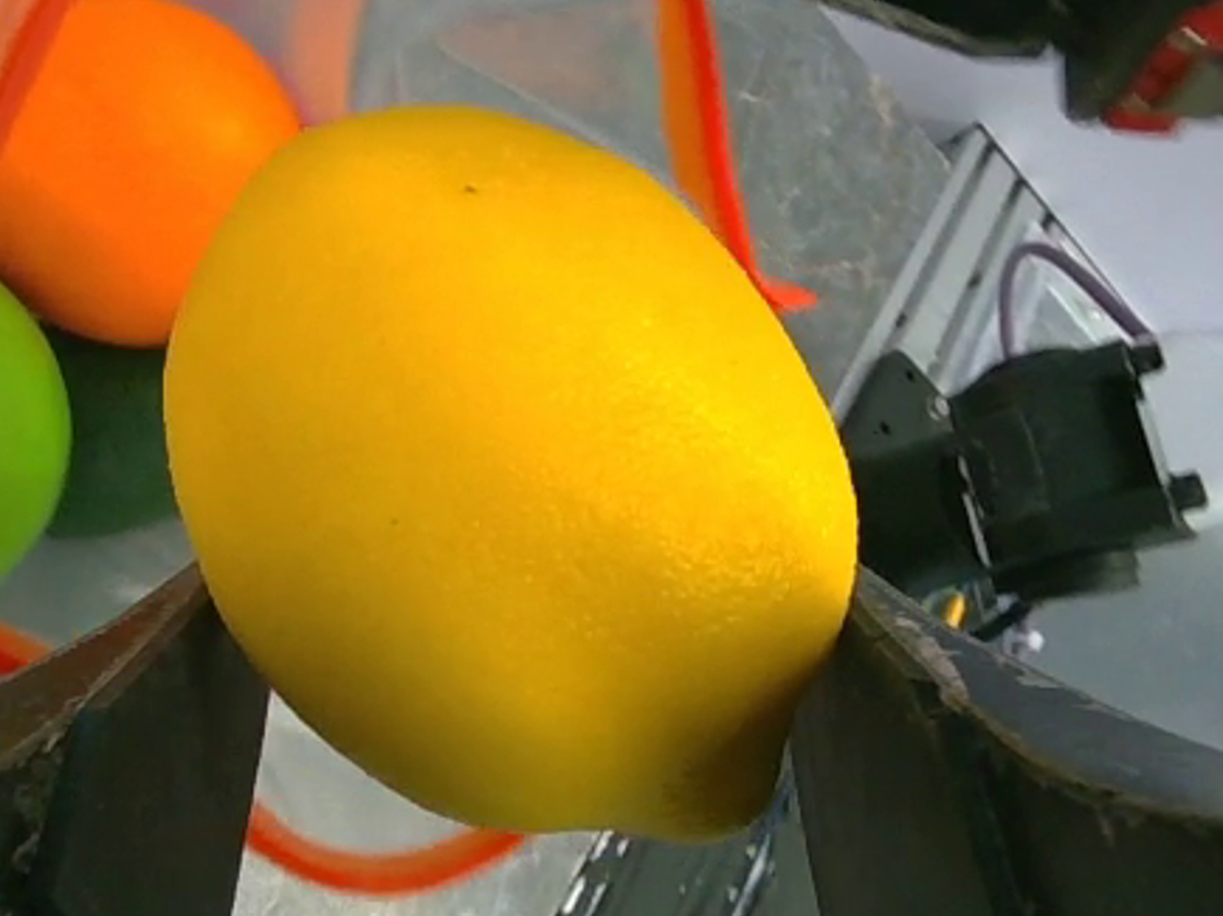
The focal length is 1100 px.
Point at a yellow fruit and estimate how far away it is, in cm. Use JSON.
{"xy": [514, 480], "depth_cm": 9.7}
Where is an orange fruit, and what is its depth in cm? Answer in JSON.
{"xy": [150, 114], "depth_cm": 25.7}
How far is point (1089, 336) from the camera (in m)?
0.666
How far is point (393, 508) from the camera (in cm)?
9.8
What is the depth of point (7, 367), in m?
0.230
